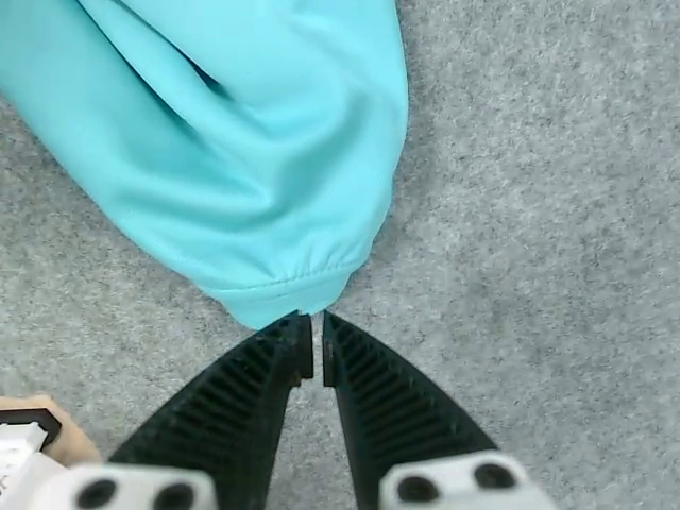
Prompt: Guess how far pixel [497, 140] is from the lens.
Response: Somewhere near 0.226m.

Prompt: Given 0.1m, is pixel [166, 114] nearer the camera than that?
Response: No

Prompt: Give the depth of pixel [293, 469] relative to the camera.
Response: 0.287m from the camera.

Prompt: Report the depth value at the shirt @ [235, 139].
Response: It's roughly 0.194m from the lens.

Prompt: Checking: how far is pixel [16, 406] from my camera right now?
Response: I'd say 0.258m.

Prompt: Depth estimate for pixel [107, 109], please.
Response: 0.192m.

Prompt: Please tell me the depth of pixel [639, 234] as seen from the camera.
Response: Its depth is about 0.248m.

